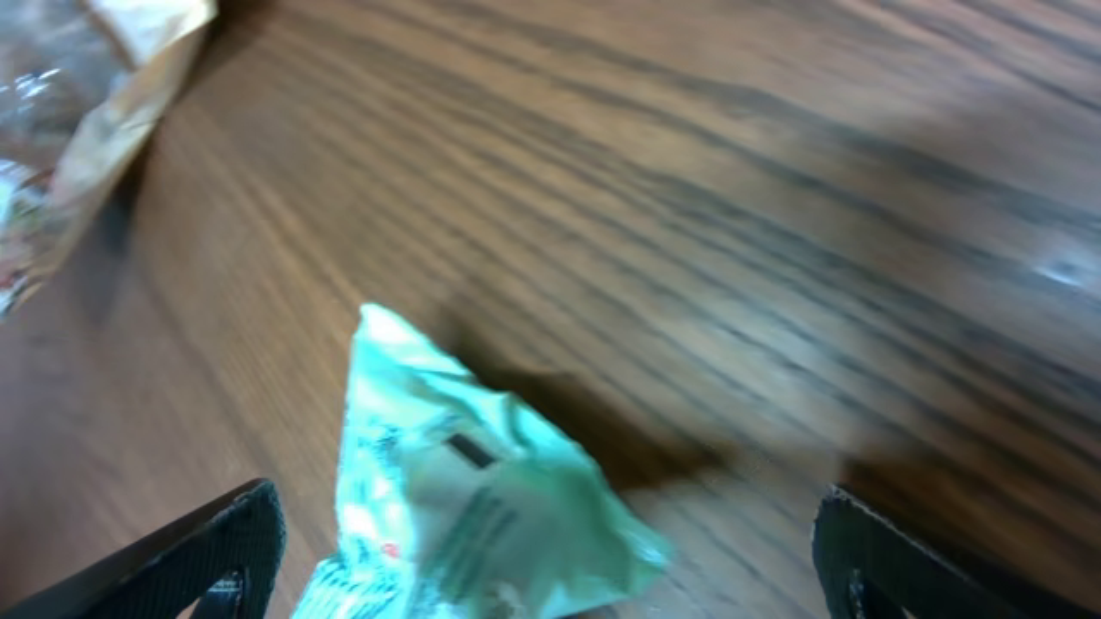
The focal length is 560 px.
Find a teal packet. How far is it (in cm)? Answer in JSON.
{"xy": [491, 532], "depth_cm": 10.0}
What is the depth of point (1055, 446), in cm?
8.8
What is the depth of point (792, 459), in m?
0.107
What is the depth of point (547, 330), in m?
0.134
